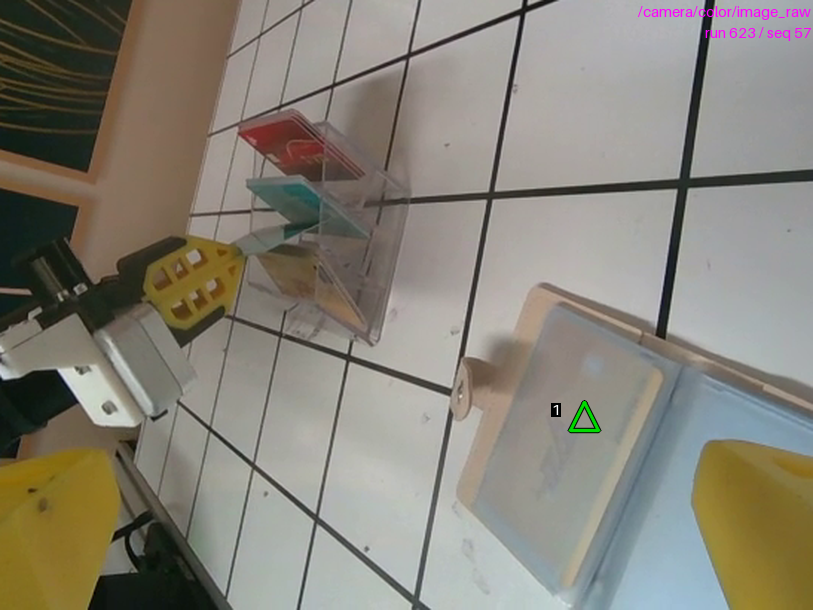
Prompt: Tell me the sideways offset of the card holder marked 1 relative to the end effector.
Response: Right by 2.7 inches

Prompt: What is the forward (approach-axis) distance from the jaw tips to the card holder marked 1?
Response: 4.0 inches

